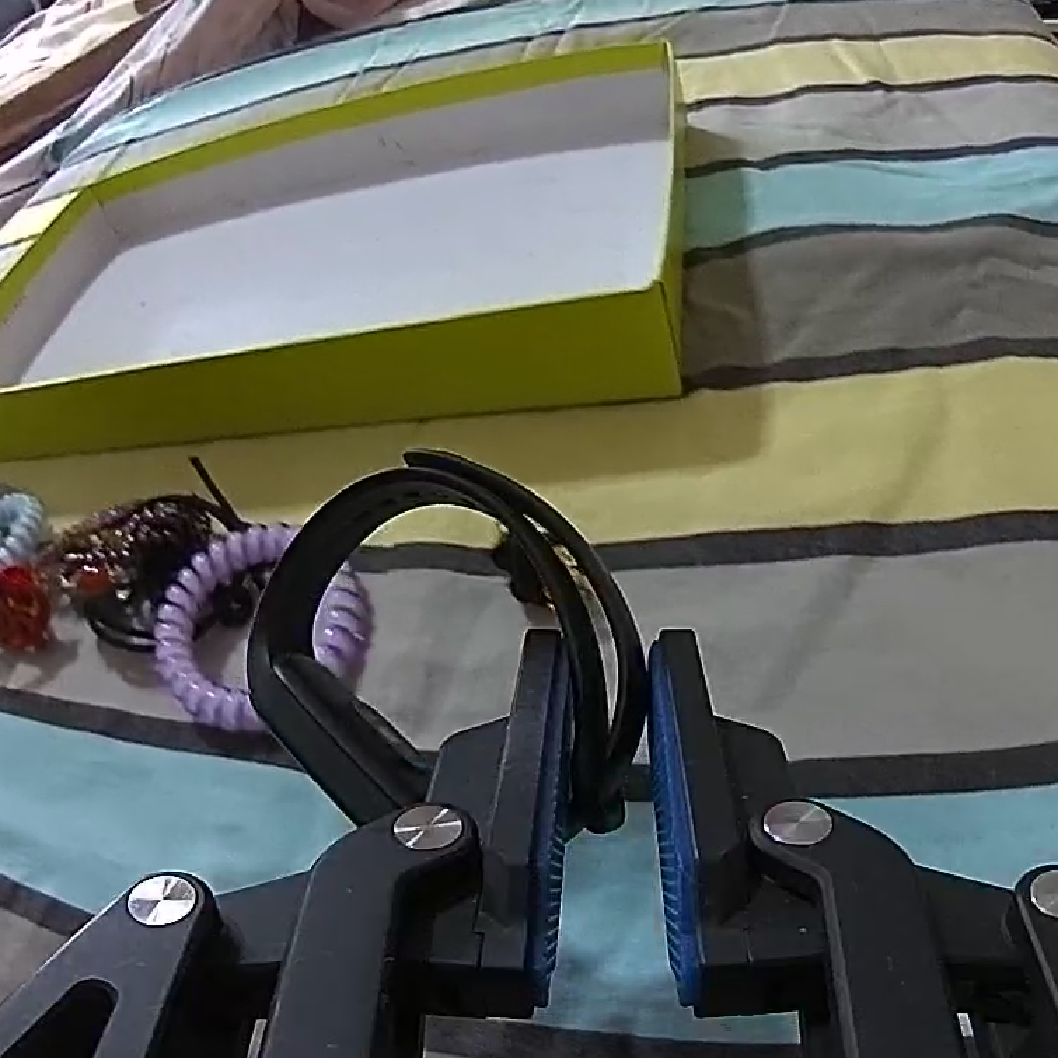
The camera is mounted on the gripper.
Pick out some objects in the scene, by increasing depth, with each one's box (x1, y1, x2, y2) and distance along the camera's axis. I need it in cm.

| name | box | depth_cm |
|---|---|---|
| purple spiral hair tie | [154, 524, 371, 733] | 17.9 |
| brown beaded hair tie | [39, 457, 256, 652] | 18.8 |

